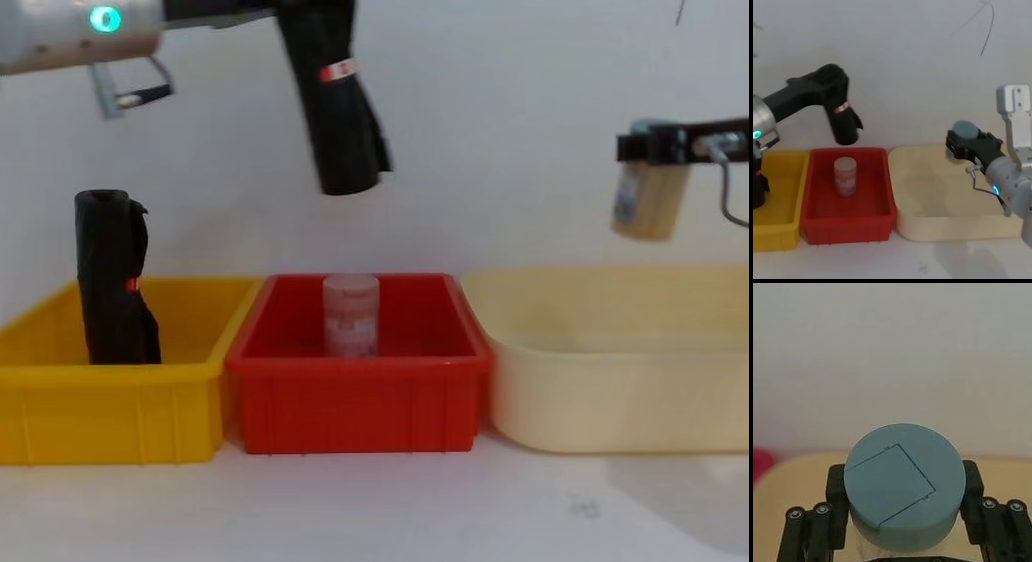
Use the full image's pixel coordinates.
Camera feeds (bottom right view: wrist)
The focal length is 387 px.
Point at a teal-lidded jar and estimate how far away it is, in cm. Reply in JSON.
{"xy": [901, 486], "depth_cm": 15.7}
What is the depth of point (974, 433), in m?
0.350
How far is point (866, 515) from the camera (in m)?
0.150
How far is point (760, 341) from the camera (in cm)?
32.6
